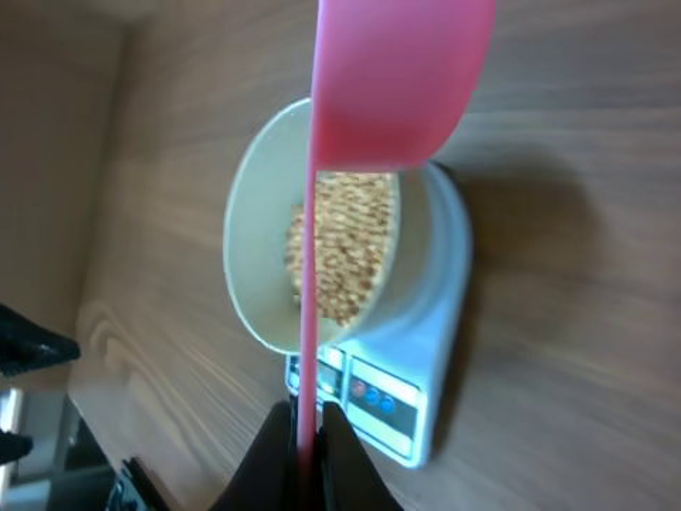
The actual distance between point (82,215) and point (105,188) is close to 9.1 centimeters.
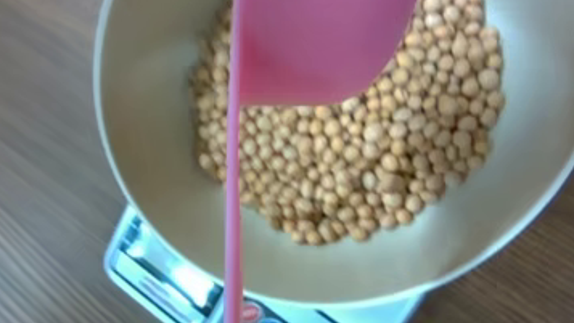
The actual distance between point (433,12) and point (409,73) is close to 2.6 centimeters.
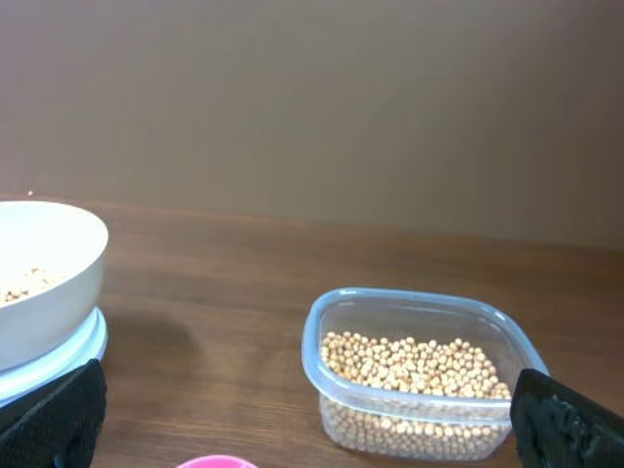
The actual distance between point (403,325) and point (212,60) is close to 41.2 centimeters.
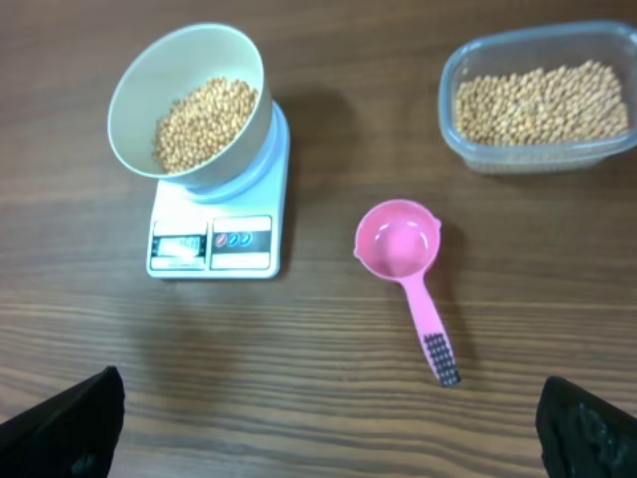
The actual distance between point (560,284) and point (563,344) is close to 4.9 centimeters.
